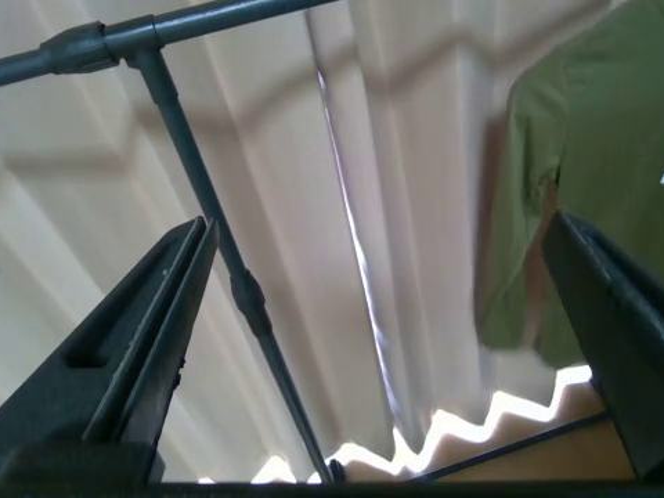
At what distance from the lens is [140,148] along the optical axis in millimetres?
611

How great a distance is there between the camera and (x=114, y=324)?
115mm

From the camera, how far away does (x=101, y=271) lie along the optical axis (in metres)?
0.702

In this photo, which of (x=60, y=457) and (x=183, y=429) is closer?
(x=60, y=457)

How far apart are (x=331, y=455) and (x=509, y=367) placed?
53.6cm

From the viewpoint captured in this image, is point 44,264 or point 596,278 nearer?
point 596,278

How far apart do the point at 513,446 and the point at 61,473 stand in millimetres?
1262

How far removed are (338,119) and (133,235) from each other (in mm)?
359

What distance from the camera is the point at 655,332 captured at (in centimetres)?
10.7

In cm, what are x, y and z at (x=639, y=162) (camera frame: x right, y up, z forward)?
(35.6, 10.0, 51.3)

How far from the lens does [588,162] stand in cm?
54.9

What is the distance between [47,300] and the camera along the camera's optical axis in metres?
0.749

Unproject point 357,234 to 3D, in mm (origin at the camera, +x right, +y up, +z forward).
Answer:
(42, 23, 734)

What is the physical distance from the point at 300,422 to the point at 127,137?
0.493m

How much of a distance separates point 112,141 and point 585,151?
0.607m

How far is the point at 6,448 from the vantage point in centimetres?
8.7

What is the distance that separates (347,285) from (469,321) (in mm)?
298

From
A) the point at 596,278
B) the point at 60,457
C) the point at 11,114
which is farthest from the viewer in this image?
the point at 11,114

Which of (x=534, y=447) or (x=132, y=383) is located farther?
(x=534, y=447)

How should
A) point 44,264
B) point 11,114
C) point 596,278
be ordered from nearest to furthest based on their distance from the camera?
point 596,278 → point 11,114 → point 44,264

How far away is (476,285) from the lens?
0.857 meters

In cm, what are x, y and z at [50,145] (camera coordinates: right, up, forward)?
(-35.4, 13.0, 58.5)

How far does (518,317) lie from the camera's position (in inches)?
31.49
